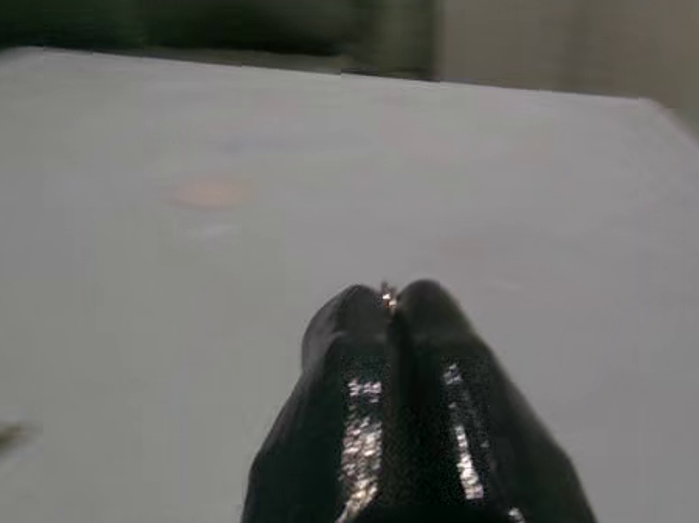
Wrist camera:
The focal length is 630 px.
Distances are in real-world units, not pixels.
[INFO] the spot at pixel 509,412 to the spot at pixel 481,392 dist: 4 mm
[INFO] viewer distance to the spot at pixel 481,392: 67 mm
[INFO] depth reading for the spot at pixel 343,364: 69 mm
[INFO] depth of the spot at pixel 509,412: 66 mm
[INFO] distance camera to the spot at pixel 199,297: 294 mm
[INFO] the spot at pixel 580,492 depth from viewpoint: 64 mm
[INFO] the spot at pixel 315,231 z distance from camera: 360 mm
